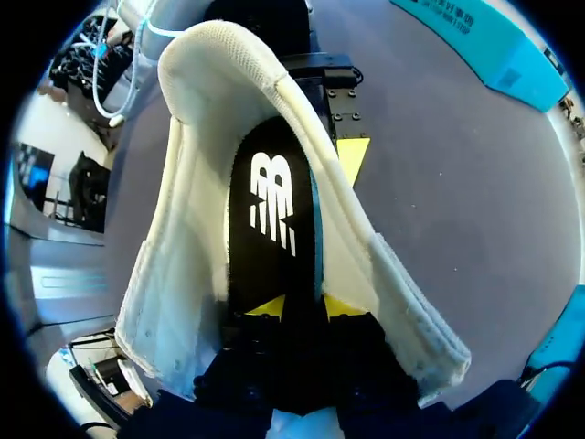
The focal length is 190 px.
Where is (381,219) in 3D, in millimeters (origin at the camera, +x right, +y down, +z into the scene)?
(55, -4, 133)

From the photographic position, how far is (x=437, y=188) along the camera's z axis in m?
0.13

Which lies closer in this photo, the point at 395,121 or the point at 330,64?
the point at 330,64

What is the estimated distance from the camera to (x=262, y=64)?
4.6 centimetres

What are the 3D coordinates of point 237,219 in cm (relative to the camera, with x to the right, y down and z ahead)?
(-4.3, -0.4, 11.5)

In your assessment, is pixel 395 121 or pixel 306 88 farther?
pixel 395 121

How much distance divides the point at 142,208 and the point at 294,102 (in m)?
0.23

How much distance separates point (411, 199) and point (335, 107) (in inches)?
3.42

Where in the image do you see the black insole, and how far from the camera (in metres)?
(271, 196), 0.110 metres

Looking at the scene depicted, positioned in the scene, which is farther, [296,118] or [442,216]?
[442,216]

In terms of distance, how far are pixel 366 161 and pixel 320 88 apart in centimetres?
6.7

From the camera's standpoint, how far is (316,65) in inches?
3.86

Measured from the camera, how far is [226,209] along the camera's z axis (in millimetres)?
117

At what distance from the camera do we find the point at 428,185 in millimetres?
129

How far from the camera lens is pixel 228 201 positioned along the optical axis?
118 millimetres

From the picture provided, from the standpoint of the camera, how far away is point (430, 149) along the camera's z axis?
13.2 centimetres

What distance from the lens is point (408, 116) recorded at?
13.8 centimetres

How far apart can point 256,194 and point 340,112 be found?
0.247 feet
